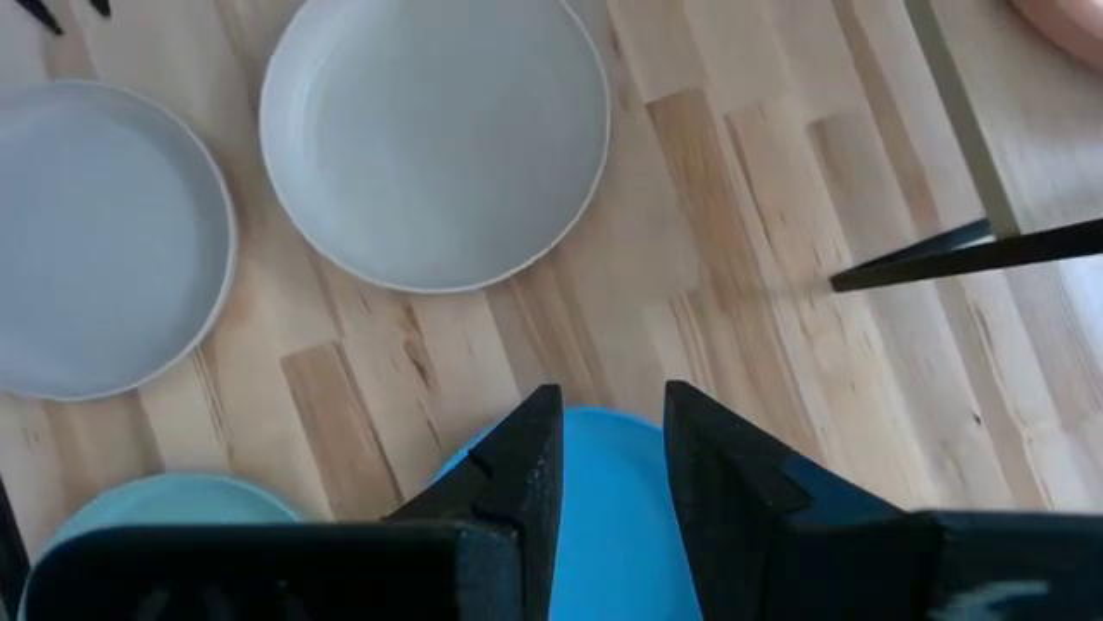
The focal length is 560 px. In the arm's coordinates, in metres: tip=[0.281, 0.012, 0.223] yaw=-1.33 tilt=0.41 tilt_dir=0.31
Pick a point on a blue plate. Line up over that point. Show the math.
Blue plate: pixel (623, 566)
Going straight down, the gripper lands at: (592, 362)
Error right in the picture ≈ 0.018 m
Error up in the picture ≈ -0.122 m
Picture right, in the arm's axes = (cos(yaw), sin(yaw)) = (cos(-1.33), sin(-1.33)) = (0.238, -0.971)
Picture up, in the arm's axes = (-sin(yaw), cos(yaw)) = (0.971, 0.238)
Move = error right × picture right + error up × picture up = 0.018 × (0.238, -0.971) + (-0.122) × (0.971, 0.238) = (-0.114, -0.047) m
Target = tip + move = (0.281, 0.012) + (-0.114, -0.047) = (0.167, -0.035) m
Distance to move = √((-0.114)² + (-0.047)²) = 0.123 m
Lined up before the move (within 0.02 m)? 0.123 ≥ 0.02, so no
